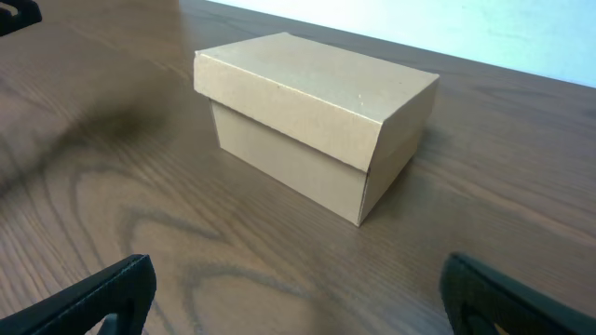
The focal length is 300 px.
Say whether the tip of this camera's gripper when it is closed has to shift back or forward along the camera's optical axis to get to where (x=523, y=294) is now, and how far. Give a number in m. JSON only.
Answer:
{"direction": "back", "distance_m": 0.028}

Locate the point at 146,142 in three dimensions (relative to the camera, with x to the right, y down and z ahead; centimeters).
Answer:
(-18.6, -2.9, 37.8)

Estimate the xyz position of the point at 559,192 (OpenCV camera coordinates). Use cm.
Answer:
(27.3, 2.7, 30.9)

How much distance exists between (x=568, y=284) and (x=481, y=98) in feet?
0.959

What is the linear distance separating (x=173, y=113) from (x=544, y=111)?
1.711 ft

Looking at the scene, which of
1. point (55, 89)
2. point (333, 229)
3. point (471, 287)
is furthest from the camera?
point (55, 89)

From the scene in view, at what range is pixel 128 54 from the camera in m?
0.585

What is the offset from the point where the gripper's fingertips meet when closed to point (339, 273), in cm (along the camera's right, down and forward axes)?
(3.7, 5.3, 15.4)

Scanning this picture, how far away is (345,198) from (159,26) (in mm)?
671

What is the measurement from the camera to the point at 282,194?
312 millimetres

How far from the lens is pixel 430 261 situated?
0.837 ft

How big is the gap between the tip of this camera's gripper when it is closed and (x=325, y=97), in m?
0.158

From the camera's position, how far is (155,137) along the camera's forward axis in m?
0.386

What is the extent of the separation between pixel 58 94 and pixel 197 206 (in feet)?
1.182

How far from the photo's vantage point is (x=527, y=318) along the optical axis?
61 mm

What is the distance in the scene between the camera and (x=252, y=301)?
0.232 m

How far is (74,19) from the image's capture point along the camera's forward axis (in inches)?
29.73

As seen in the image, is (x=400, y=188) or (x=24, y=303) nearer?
(x=24, y=303)

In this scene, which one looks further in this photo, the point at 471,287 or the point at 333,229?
the point at 333,229

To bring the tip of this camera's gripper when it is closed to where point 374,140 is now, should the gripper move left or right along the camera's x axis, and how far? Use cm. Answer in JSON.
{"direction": "right", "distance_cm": 5.5}

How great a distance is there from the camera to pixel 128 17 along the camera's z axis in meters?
0.762

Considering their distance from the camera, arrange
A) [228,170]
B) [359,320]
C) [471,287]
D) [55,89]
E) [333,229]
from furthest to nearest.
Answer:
[55,89]
[228,170]
[333,229]
[359,320]
[471,287]

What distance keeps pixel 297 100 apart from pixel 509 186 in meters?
0.250

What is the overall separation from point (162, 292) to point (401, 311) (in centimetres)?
18.6

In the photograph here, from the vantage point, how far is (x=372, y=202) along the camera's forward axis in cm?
28.5

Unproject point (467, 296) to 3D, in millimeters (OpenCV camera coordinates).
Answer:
(46, 35, 80)

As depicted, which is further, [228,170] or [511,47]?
[511,47]
